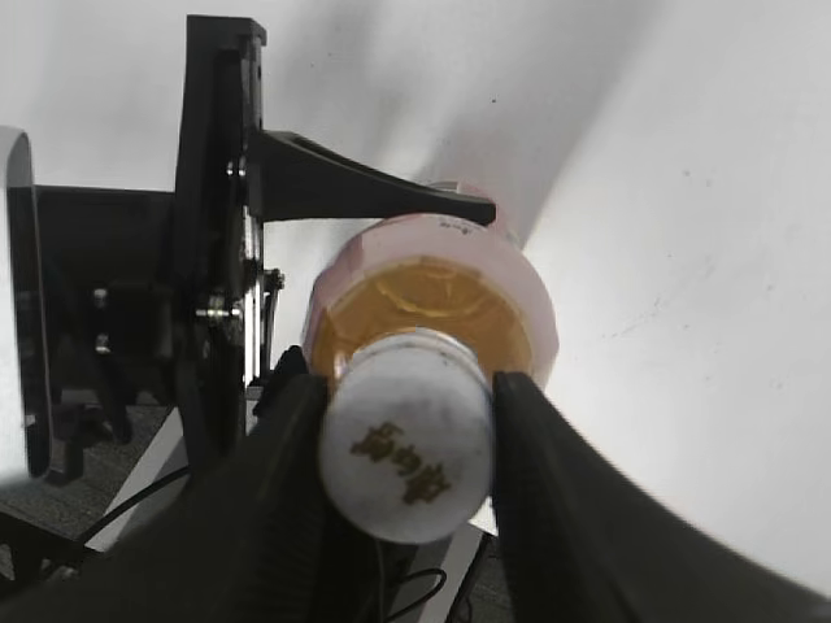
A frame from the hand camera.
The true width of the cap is 0.028 m.
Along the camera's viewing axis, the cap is 0.102 m out.
